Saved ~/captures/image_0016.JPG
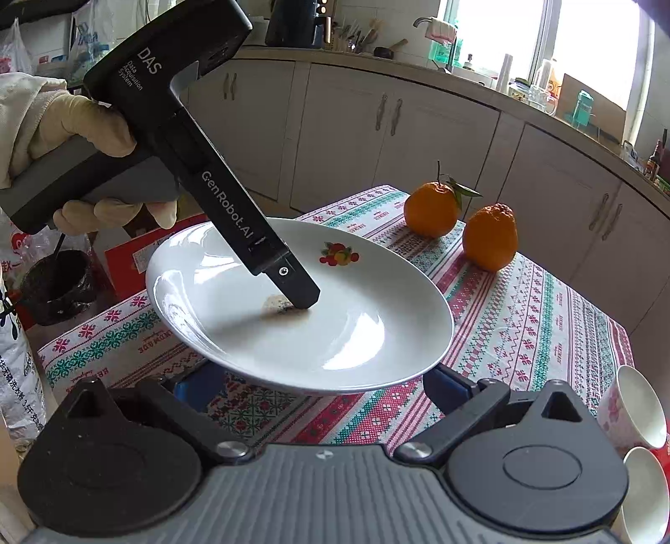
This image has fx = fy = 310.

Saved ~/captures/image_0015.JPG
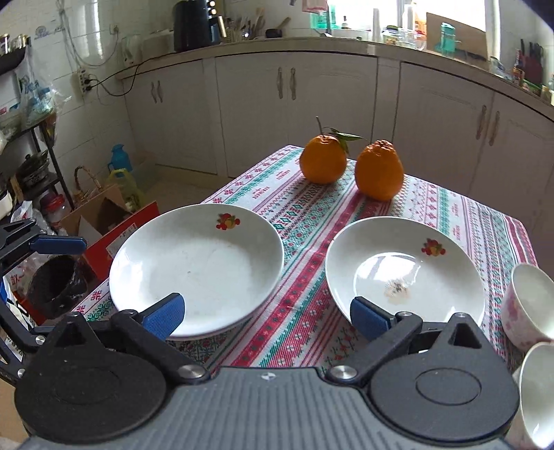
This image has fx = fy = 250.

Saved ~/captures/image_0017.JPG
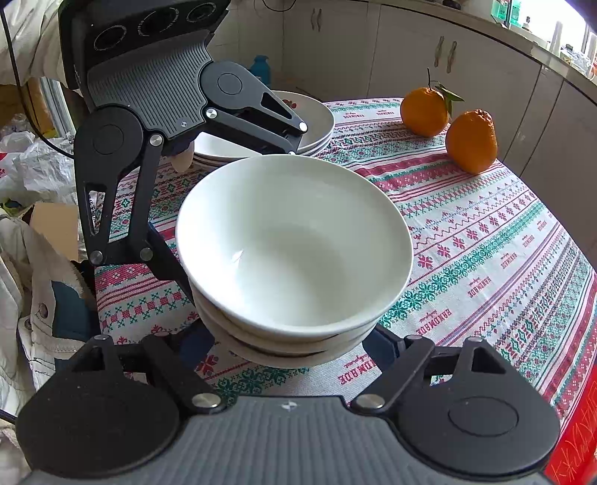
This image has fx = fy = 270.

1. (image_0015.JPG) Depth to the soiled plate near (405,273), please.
The camera is 26.4 cm from the soiled plate near (405,273).
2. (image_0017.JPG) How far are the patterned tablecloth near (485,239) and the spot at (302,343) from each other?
26.9 cm or so.
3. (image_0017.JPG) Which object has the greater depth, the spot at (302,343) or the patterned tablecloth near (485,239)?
The patterned tablecloth near (485,239) is further.
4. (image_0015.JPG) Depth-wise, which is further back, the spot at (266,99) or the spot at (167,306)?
My answer is the spot at (266,99).
